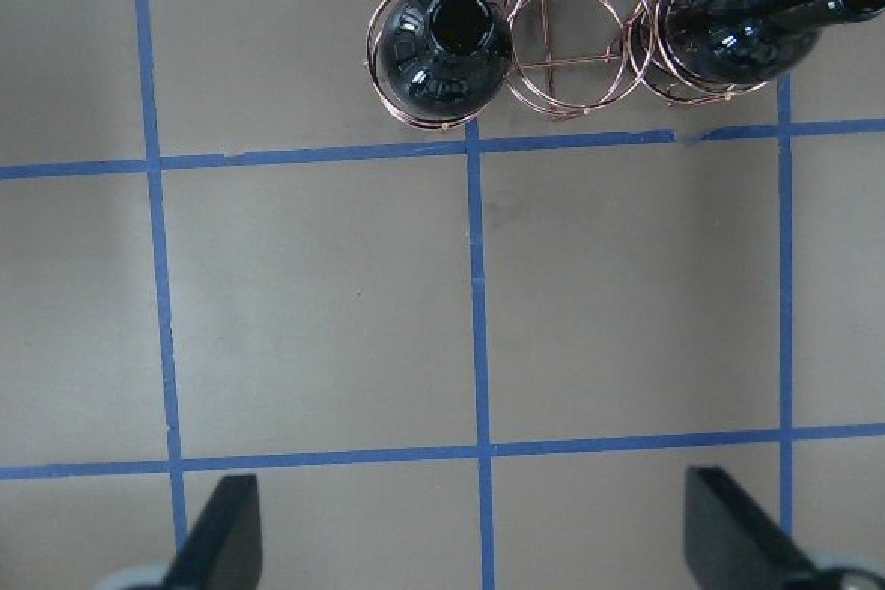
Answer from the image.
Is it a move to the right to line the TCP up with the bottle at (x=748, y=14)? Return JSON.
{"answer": true}
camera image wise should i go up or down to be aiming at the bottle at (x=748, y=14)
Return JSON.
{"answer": "up"}
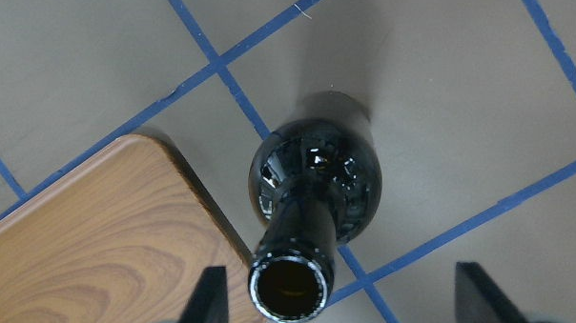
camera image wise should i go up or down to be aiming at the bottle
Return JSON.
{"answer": "up"}
